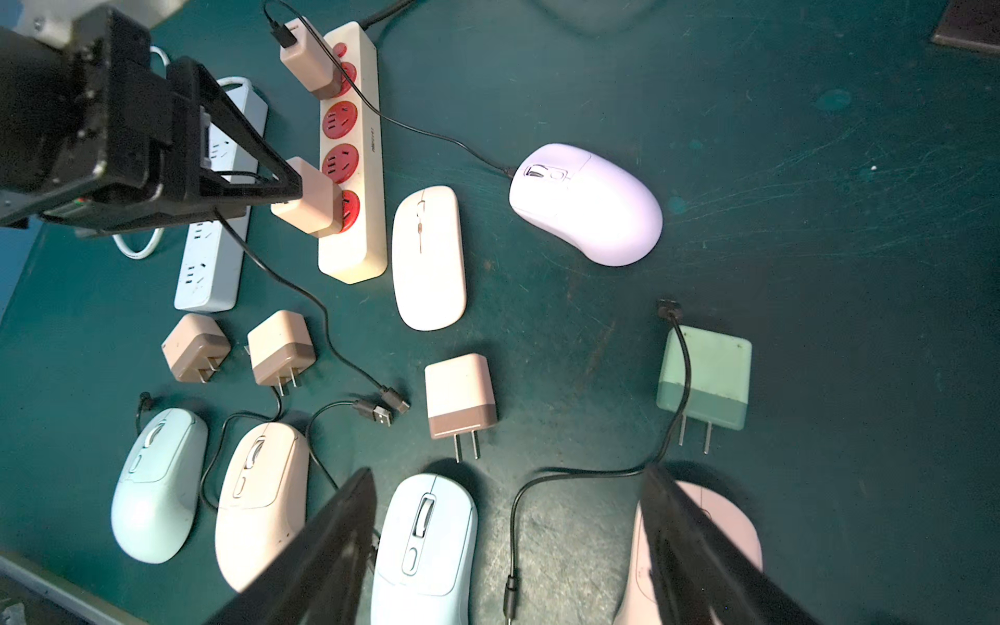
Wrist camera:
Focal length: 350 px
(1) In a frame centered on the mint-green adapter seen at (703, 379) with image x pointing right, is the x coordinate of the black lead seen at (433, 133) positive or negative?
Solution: negative
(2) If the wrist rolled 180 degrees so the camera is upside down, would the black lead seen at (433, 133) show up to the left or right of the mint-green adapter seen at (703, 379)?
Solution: right
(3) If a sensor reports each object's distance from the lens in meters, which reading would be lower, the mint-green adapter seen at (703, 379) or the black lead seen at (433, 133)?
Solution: the mint-green adapter
